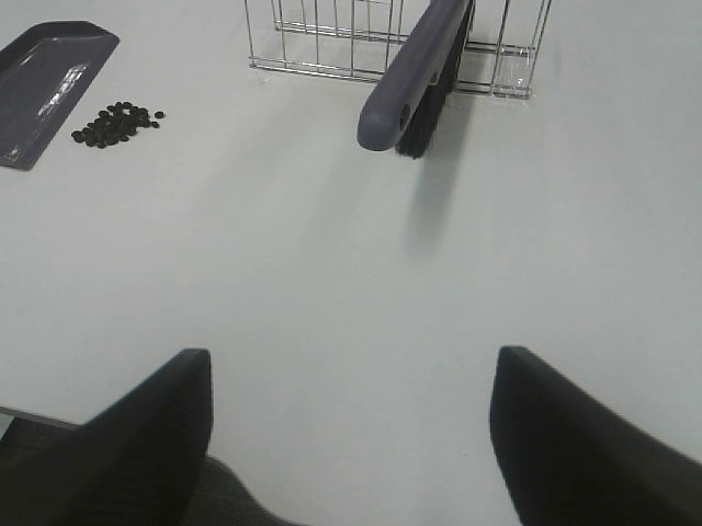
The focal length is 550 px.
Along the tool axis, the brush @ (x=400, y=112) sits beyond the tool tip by 9.5 in.
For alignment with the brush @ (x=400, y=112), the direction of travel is right.
